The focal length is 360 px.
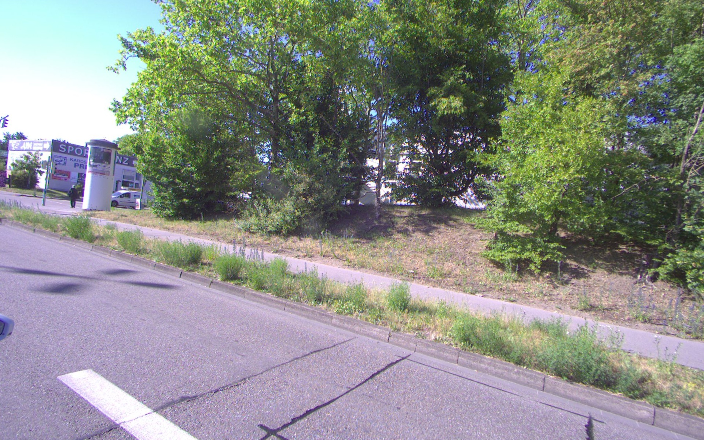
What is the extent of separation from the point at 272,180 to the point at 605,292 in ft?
37.4

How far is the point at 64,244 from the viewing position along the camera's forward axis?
35.1 ft

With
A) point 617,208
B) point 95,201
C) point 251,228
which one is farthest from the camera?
point 95,201

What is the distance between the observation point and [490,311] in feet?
23.3

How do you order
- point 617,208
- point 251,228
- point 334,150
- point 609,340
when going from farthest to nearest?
point 334,150
point 251,228
point 617,208
point 609,340

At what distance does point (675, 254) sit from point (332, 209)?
1034 centimetres

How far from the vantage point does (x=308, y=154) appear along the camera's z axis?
15595 mm

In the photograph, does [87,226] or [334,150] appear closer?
[87,226]

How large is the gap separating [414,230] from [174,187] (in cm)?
1117

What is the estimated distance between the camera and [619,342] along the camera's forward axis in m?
5.34

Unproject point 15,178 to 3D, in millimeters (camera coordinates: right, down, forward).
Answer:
(-39649, -5770, 42488)

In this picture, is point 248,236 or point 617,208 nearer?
point 617,208

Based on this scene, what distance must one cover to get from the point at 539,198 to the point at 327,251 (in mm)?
6267

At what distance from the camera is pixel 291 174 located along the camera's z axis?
14790mm

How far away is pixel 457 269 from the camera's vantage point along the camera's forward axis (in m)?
10.2

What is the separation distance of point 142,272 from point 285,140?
992 cm

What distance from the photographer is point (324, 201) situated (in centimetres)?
1467

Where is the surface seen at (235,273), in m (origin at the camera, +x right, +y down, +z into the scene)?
(-2.42, 0.85, 7.42)

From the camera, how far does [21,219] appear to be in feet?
43.6

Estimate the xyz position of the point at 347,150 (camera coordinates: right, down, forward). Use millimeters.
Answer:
(-273, -3408, 16059)

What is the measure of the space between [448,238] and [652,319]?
585 centimetres

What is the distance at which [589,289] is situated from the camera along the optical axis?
28.8 feet

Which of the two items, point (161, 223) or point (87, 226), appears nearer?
point (87, 226)
